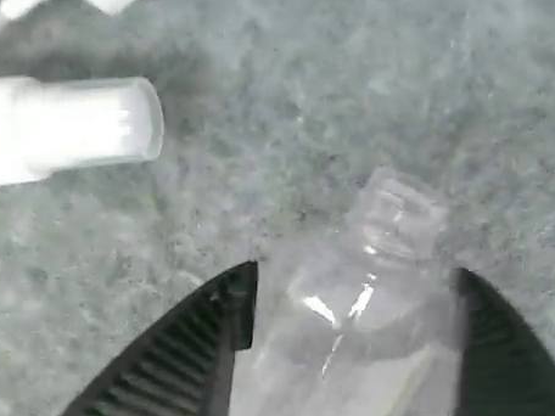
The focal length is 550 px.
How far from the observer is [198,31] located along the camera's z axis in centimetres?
12.2

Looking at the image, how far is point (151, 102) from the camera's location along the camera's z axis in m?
0.120

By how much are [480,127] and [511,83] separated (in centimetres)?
1.2

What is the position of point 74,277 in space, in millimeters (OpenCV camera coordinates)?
(-51, 18, 146)

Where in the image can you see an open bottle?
(343, 388)

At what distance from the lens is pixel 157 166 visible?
0.134 metres

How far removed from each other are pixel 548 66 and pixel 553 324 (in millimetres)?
71

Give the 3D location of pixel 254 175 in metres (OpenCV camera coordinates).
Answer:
(-0.005, -0.008, 0.134)

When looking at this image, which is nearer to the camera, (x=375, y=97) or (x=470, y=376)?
(x=470, y=376)

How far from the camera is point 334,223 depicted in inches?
5.43

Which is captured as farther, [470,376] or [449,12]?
[449,12]

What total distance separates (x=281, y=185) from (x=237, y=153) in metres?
0.013

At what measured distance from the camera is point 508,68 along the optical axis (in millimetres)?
123

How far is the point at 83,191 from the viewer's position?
13.7 centimetres

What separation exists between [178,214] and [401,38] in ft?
0.223

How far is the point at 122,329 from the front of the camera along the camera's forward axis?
0.496 ft

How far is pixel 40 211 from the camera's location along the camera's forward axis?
139 mm
